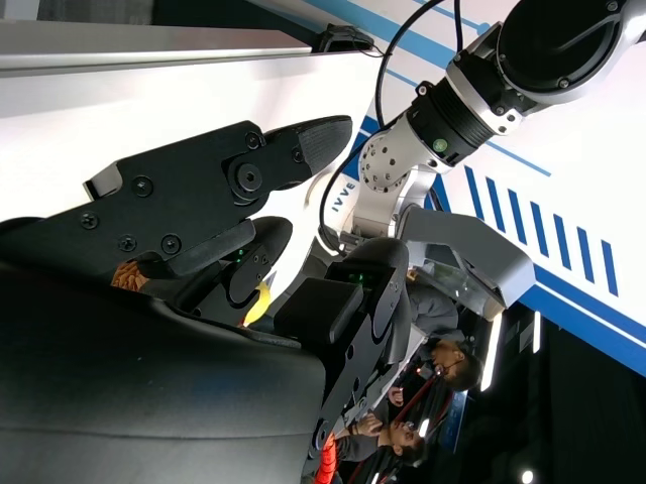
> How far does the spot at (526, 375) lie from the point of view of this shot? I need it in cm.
319.4 cm from the camera.
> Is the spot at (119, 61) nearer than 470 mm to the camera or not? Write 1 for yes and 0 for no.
1
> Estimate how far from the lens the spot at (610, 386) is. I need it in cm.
It's roughly 254.6 cm from the lens.
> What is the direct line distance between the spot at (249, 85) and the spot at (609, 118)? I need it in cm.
It's about 84.4 cm.
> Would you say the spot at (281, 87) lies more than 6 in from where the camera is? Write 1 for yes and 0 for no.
1
